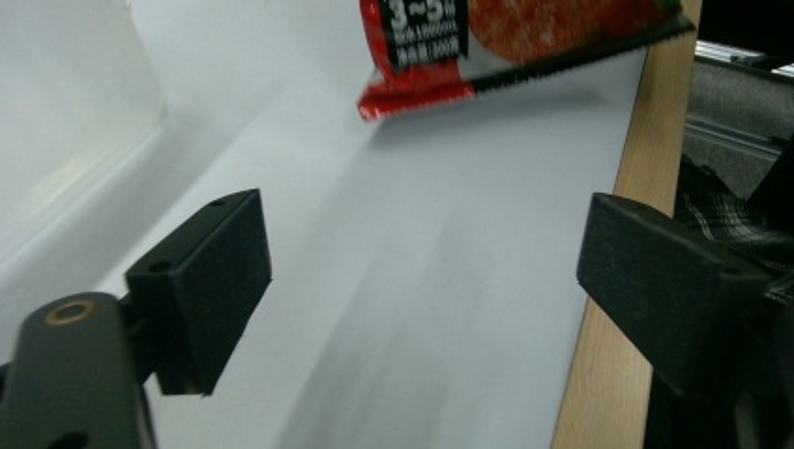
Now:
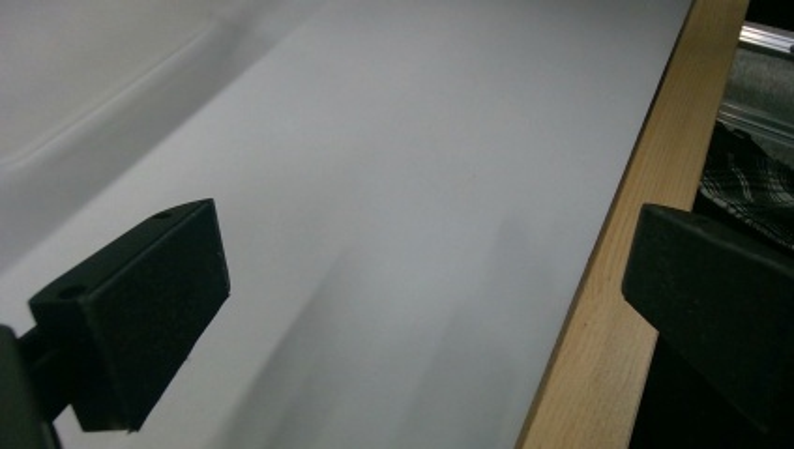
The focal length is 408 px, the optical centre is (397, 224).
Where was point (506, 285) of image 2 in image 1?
[489, 402]
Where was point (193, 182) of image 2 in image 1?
hidden
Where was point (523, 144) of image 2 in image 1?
[494, 236]
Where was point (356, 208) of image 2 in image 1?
[330, 326]
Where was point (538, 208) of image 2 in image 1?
[514, 308]
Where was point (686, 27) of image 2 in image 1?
[638, 91]
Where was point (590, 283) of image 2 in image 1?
[572, 390]
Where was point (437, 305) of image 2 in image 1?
[420, 434]
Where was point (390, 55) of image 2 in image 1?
[354, 142]
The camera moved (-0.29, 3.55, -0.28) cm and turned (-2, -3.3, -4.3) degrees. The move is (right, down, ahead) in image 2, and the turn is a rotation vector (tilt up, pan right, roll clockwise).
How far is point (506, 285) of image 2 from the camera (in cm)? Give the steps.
In image 1: (489, 402)
Lens distortion: small
Without the rotation = (489, 402) rotated by (2, 3.3, 4.3) degrees = (499, 395)
Shift in y = 395 − 285 = 110 px
Pixels from centre = 395 − 224 = 171 px
Depth = (focal length × move down − pixels from centre × move ahead) / shift = (408 × 3.55 − 171 × (-0.28)) / 110 = (1448.4 − (-47.88)) / 110 = 1496.28 / 110 = 13.6 cm
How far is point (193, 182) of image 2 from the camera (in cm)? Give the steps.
In image 1: hidden, so can't triangulate
Depth by eye ≈ 15.4 cm
